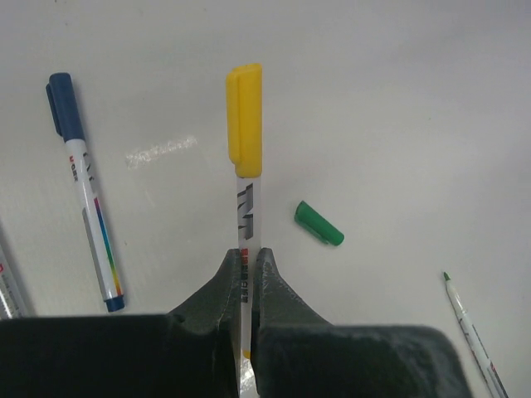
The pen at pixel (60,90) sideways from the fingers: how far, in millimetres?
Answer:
112 millimetres left
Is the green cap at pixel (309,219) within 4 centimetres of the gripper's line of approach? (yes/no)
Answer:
No
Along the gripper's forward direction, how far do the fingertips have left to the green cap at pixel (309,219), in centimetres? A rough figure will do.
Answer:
6 centimetres
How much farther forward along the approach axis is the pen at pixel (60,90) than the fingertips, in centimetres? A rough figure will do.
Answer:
9 centimetres
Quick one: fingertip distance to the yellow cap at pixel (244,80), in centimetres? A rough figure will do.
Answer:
8 centimetres
